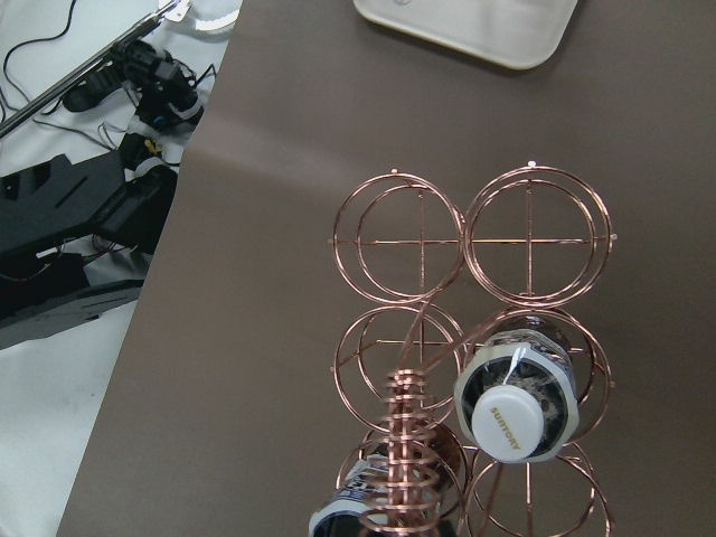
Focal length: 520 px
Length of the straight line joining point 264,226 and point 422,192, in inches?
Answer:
7.0in
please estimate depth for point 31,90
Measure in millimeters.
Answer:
790mm
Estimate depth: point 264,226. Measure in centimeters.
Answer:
57.7cm
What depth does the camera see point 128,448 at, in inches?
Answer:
24.0in
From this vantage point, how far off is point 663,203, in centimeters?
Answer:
48.1cm
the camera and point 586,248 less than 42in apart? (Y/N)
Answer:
Y
